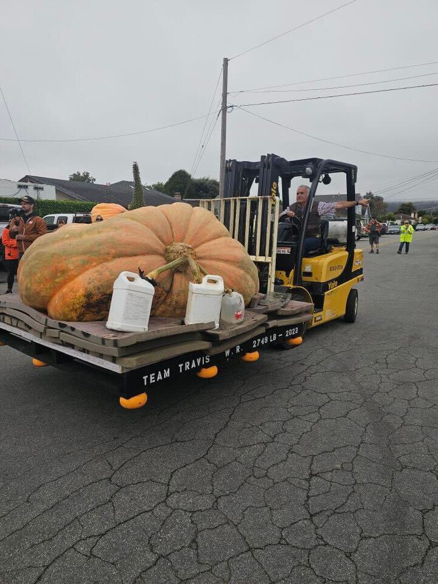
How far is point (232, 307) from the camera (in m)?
3.58
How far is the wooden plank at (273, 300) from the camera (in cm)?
481.2
